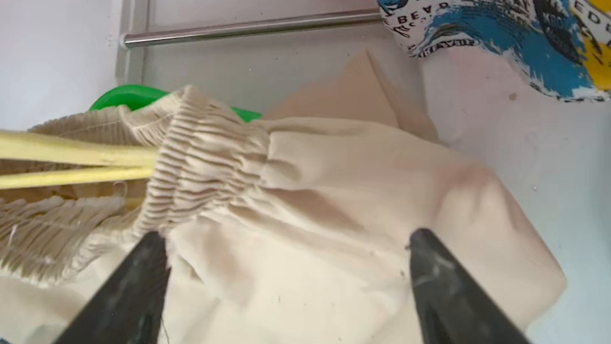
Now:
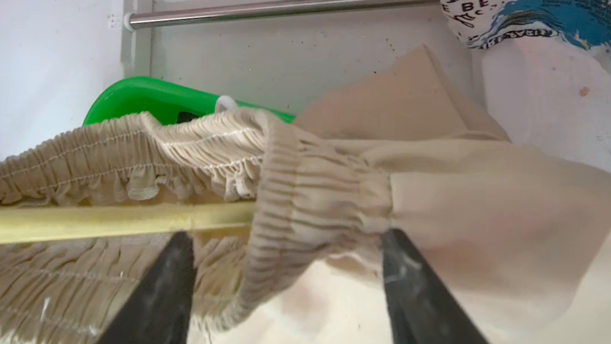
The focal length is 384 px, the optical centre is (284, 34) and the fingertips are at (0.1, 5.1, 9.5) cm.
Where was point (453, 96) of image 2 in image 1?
[391, 97]
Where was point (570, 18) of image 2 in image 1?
[484, 28]
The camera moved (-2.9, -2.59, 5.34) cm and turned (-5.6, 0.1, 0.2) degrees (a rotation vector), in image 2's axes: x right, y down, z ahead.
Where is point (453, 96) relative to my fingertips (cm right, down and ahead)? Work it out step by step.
Match in image 1: (391, 97)
Lens distortion: small
Corrected for the turn = (391, 97) rotated by (5.6, -0.1, -0.2) degrees = (389, 59)
Shift in x = 389 - 453 = -64 px
Pixels from centre = 389 - 284 = 105 px
Depth = (focal length * move right - pixels from centre * move ahead) / shift = (384 * (-2.9) - 105 * 5.34) / (-64) = (-1113.6 - 560.7) / (-64) = -1674.3 / (-64) = 26.2 cm
Right of the camera ≈ 11.5 cm
Down from the camera ≈ 3.9 cm
From the fingertips = (right, down, depth) - fingertips = (11.5, 3.9, 26.2) - (0.1, 5.1, 9.5) = (11.4, -1.2, 16.7) cm
If I closed now, would that point be between the fingertips? no
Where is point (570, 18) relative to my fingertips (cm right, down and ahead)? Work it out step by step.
Match in image 1: (484, 28)
Lens distortion: small
Corrected for the turn = (484, 28) rotated by (5.6, -0.1, -0.2) degrees = (484, -10)
Shift in x = 484 - 570 = -86 px
Pixels from centre = 484 - 284 = 200 px
Depth = (focal length * move right - pixels from centre * move ahead) / shift = (384 * (-2.9) - 200 * 5.34) / (-86) = (-1113.6 - 1068) / (-86) = -2181.6 / (-86) = 25.4 cm
Right of the camera ≈ 19.1 cm
Down from the camera ≈ -1.0 cm
From the fingertips = (right, down, depth) - fingertips = (19.1, -1.0, 25.4) - (0.1, 5.1, 9.5) = (19.0, -6.1, 15.9) cm
If I closed now, would that point be between the fingertips? no
